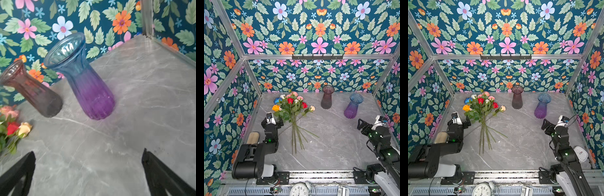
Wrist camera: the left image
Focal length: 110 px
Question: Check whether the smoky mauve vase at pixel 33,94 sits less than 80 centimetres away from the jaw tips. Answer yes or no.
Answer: Yes.

